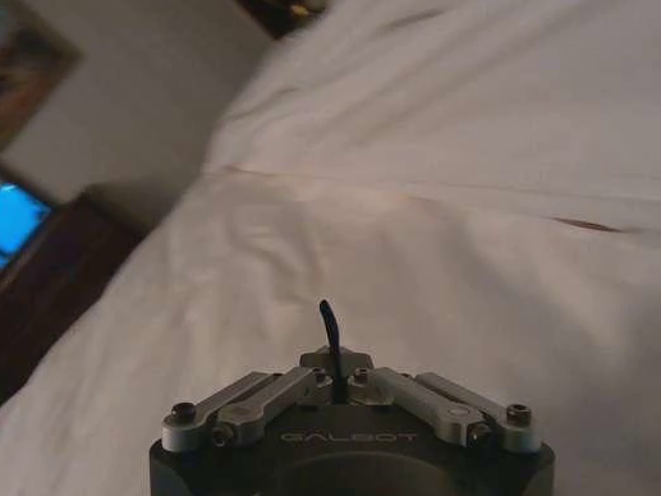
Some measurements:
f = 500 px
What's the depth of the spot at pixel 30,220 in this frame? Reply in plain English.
Roughly 3.02 m from the viewpoint.
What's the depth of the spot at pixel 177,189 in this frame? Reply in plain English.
Roughly 3.32 m from the viewpoint.
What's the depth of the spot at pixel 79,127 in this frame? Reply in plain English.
Roughly 3.05 m from the viewpoint.
